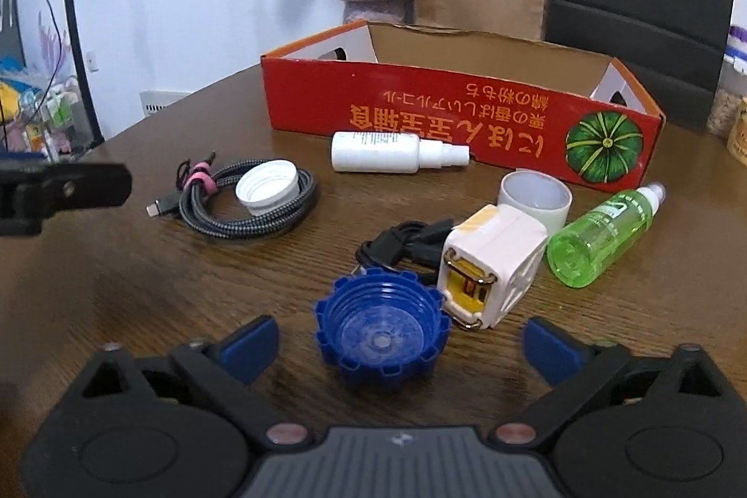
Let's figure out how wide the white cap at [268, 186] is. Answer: around 4.1cm
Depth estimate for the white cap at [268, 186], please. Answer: around 23.1cm
